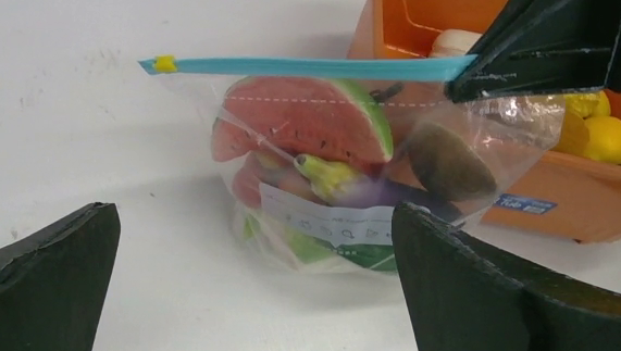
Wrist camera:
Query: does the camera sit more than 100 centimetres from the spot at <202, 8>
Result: No
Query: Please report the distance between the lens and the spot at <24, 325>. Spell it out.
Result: Nine centimetres
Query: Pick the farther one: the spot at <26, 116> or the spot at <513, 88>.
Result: The spot at <26, 116>
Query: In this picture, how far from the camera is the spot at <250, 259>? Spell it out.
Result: Forty-seven centimetres
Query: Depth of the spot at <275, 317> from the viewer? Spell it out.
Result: Forty-five centimetres
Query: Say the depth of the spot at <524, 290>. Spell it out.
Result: Eight centimetres
